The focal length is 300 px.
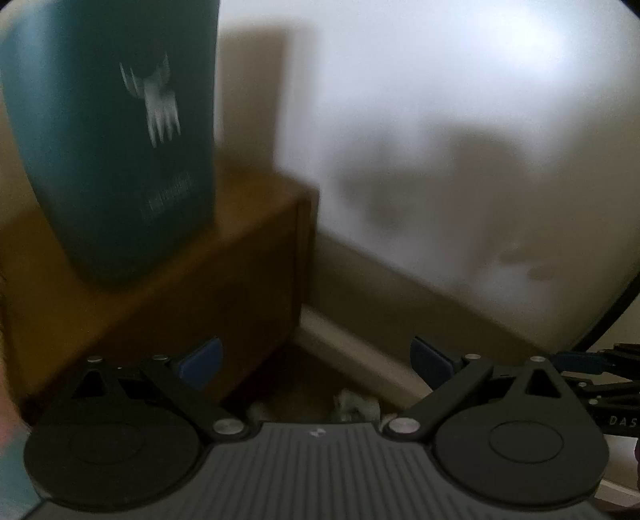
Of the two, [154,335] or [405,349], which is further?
[405,349]

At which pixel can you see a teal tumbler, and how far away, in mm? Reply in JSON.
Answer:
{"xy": [108, 140], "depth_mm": 169}

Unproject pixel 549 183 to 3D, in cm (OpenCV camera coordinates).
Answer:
(28.4, -10.5, 27.5)

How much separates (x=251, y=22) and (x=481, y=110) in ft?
1.345

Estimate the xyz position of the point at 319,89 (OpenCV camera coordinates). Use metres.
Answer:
(-0.002, -0.277, 0.400)

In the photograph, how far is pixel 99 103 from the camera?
5.68 inches

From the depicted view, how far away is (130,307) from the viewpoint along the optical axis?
27.1 centimetres

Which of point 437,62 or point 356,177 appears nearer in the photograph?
point 437,62

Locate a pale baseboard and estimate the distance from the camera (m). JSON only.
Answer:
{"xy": [360, 356], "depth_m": 0.681}

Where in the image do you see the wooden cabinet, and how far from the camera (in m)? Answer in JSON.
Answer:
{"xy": [180, 288], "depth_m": 0.312}

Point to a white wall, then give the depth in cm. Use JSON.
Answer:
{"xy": [460, 120], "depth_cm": 30.9}

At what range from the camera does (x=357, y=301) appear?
635 mm

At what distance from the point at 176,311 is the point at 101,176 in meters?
0.189

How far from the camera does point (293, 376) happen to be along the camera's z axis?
712 millimetres

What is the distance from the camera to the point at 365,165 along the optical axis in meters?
0.437

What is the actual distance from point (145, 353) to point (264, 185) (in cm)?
30.7

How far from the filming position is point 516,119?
0.858 feet

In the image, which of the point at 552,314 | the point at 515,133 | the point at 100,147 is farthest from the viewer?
the point at 552,314

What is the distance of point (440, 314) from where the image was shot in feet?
1.671

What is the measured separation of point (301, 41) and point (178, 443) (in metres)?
0.500

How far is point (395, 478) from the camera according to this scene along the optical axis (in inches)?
1.76
